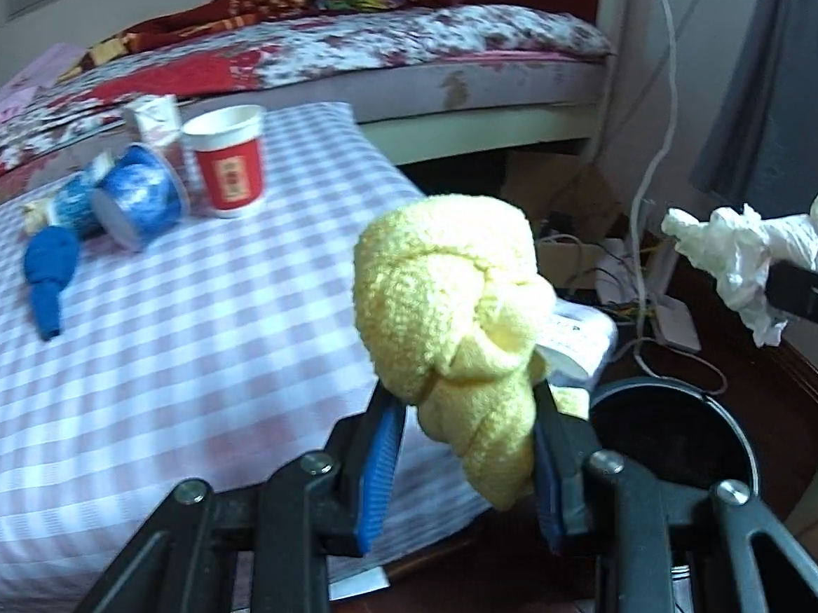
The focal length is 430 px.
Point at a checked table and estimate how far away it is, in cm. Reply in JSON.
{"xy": [123, 356], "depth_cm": 20.2}
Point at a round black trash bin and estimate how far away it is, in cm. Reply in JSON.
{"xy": [670, 441], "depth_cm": 47.9}
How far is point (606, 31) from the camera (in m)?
0.893
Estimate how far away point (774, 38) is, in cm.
48.2
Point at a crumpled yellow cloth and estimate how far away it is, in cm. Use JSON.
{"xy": [453, 314], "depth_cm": 9.1}
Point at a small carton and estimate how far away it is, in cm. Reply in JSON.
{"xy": [155, 125], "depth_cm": 27.7}
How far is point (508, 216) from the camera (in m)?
0.109
